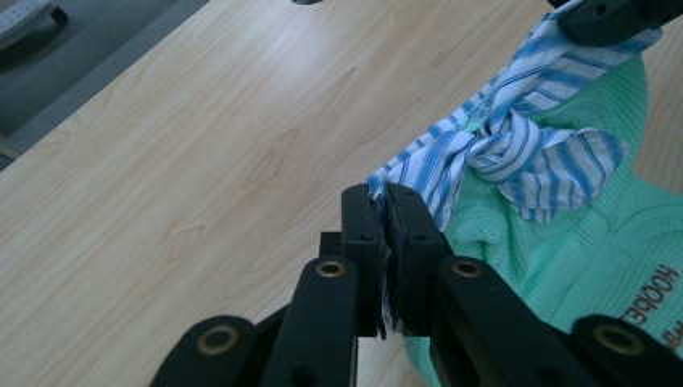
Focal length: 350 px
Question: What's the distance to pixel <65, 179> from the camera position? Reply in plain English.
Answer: The distance from the camera to pixel <65, 179> is 27.9 centimeters.

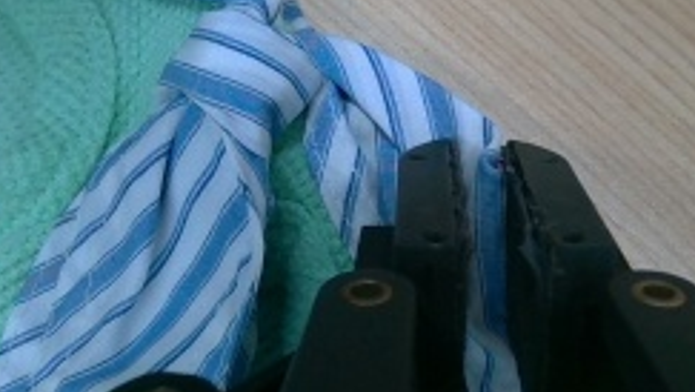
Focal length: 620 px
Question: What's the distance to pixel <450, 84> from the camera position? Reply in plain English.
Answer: The distance from the camera to pixel <450, 84> is 12.0 centimeters.

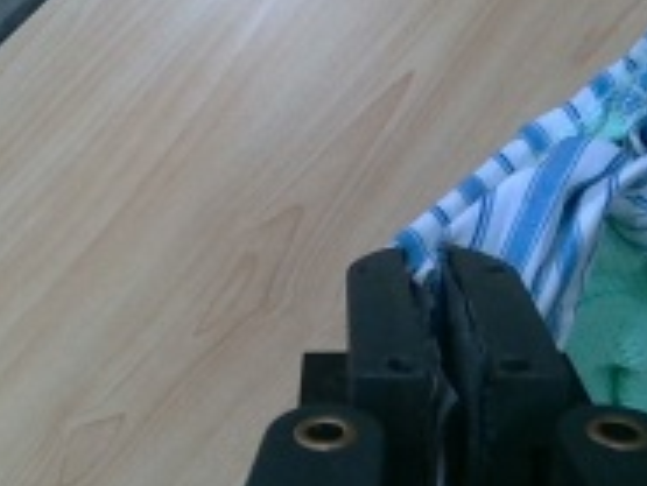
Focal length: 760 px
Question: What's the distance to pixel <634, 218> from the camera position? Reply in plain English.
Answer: The distance from the camera to pixel <634, 218> is 10.4 centimeters.

